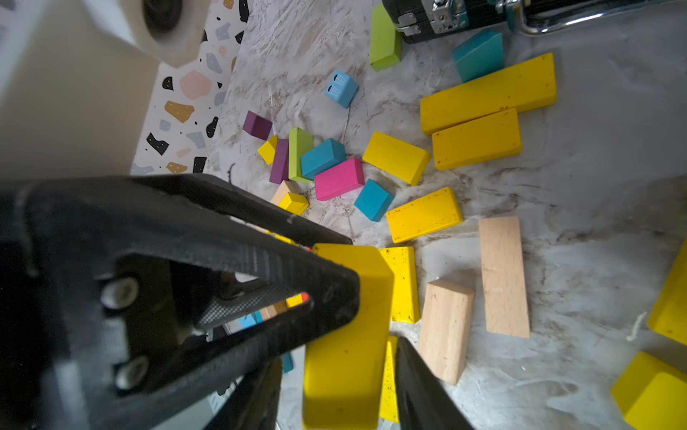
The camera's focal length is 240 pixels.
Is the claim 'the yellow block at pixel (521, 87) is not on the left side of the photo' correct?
Yes.
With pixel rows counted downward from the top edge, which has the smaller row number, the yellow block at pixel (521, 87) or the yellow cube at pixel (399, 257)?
The yellow block.
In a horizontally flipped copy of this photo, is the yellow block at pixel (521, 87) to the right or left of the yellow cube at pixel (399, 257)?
Left.
